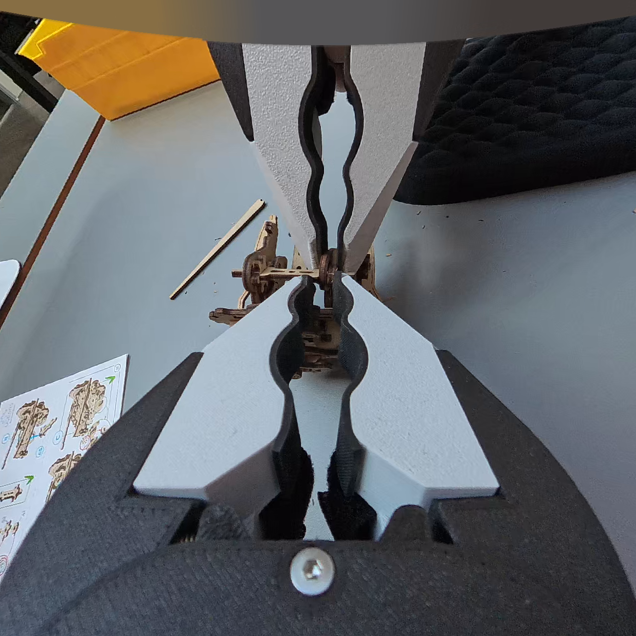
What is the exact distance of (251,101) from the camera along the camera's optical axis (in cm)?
13.2

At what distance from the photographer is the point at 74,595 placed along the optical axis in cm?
5.3

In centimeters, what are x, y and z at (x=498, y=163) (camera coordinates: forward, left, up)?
(19.8, -9.8, 8.4)

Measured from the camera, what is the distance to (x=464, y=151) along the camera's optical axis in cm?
21.0

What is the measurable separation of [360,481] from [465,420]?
25 mm

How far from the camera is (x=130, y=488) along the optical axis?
6.6 cm

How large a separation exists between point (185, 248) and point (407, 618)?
0.31 m

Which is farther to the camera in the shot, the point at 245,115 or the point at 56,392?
the point at 56,392

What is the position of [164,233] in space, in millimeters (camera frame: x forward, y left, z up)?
(333, 137, 76)

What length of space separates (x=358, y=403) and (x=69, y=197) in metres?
0.50

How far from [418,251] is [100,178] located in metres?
0.40

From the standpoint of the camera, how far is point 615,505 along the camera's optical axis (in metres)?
0.14

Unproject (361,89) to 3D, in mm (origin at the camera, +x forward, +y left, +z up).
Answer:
(126, -15, 79)

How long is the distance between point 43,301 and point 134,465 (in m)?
0.38

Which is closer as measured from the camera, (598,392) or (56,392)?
(598,392)

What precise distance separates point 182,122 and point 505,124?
34.4 centimetres

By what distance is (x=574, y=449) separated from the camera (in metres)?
0.15

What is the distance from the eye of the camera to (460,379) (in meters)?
0.09

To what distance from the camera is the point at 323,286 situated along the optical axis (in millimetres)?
155

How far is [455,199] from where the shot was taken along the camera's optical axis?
21.8 centimetres
